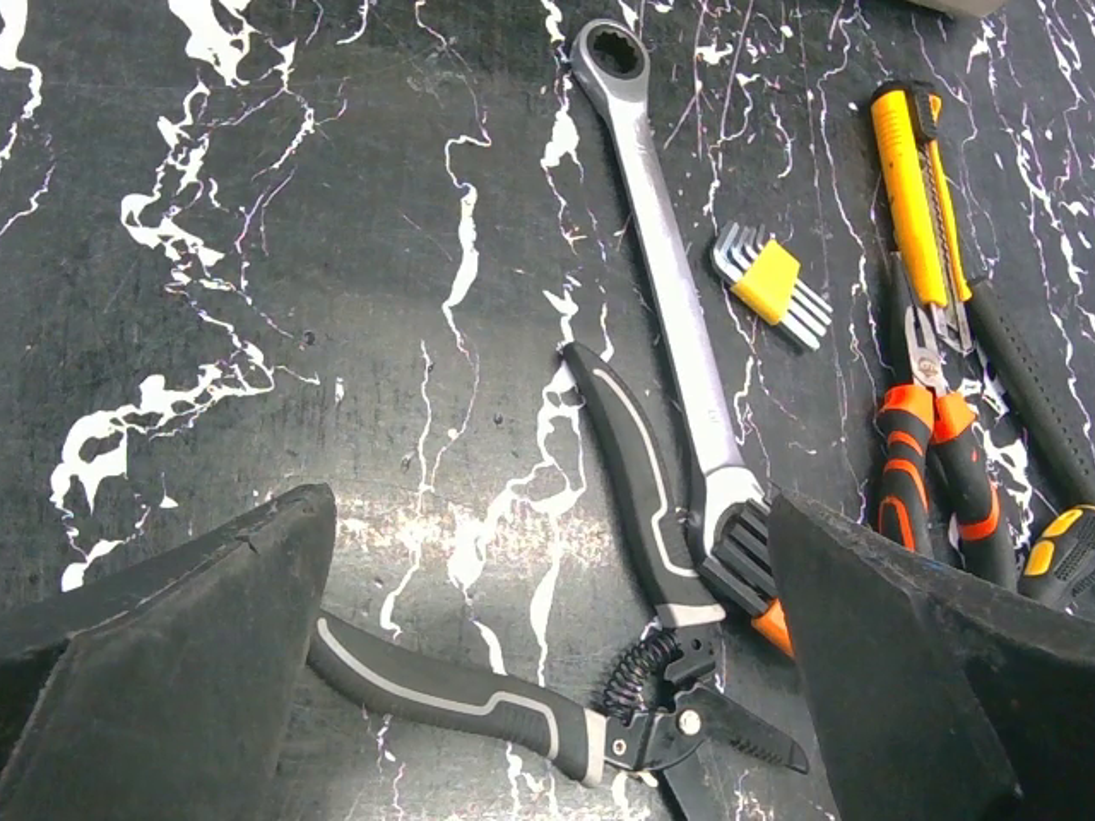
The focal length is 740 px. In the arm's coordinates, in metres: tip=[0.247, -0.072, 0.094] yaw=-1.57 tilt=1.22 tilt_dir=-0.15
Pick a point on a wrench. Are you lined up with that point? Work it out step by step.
Wrench: at (669, 257)
Spot straight below the gripper: (440, 556)
Offset right in the picture ≈ 0.079 m
Offset up in the picture ≈ 0.115 m
Picture right, in the arm's axes = (cos(yaw), sin(yaw)) = (cos(-1.57), sin(-1.57)) = (0.001, -1.000)
Picture up, in the arm's axes = (-sin(yaw), cos(yaw)) = (1.000, 0.001)
Move = offset right × picture right + offset up × picture up = 0.079 × (0.001, -1.000) + 0.115 × (1.000, 0.001) = (0.115, -0.079) m
Target = tip + move = (0.247, -0.072) + (0.115, -0.079) = (0.362, -0.151) m
Distance to move = √(0.115² + (-0.079)²) = 0.140 m
Lined up (within 0.02 m)? 0.140 ≥ 0.02, so no
